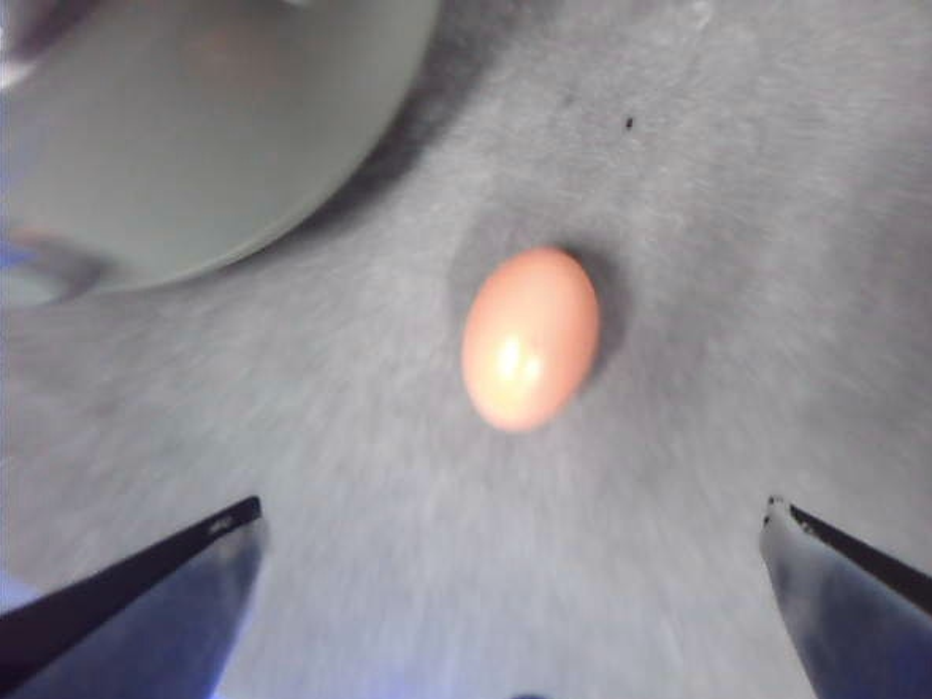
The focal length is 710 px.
The photo shows the egg, relative to the pot at (187, 127), on the right.
In image terms, the vertical direction the egg must move to reach the pot at (187, 127) is up.
